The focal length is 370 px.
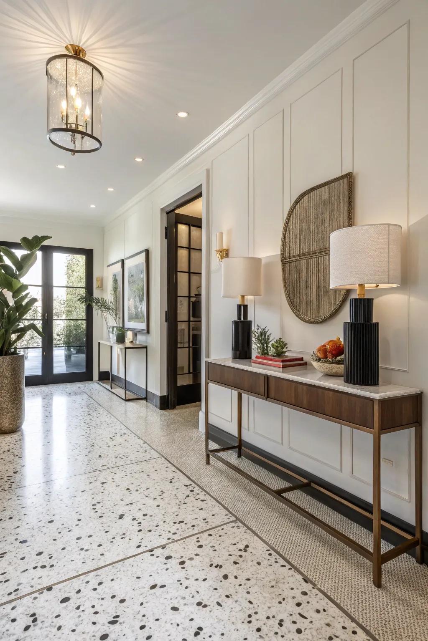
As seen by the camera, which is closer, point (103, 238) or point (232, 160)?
point (232, 160)

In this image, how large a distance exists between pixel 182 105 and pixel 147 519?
300 cm

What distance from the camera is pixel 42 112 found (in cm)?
303

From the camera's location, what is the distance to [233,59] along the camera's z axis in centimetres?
242

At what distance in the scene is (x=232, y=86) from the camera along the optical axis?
8.90 feet

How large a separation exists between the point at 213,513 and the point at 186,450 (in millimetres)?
1047

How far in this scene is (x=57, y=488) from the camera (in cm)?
254

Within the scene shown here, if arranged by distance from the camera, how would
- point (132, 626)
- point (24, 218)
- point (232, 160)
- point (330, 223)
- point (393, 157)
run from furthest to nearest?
point (24, 218), point (232, 160), point (330, 223), point (393, 157), point (132, 626)

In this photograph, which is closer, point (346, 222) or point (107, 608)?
point (107, 608)

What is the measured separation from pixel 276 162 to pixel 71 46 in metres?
1.52

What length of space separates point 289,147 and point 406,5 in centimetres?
95

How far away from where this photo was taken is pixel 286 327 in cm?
265

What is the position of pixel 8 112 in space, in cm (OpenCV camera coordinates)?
(-168, -171, 300)

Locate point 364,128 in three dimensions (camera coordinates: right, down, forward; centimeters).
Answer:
(85, -108, 207)

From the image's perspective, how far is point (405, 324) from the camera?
6.13 ft

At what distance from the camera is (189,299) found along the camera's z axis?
16.3 feet

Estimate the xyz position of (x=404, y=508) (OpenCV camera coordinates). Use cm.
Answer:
(96, 95, 186)

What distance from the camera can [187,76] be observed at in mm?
2590

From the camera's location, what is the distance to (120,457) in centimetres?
308

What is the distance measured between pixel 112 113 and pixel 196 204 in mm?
1900

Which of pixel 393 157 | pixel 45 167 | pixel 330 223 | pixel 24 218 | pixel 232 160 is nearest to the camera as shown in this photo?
pixel 393 157

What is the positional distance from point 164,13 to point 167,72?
50 cm
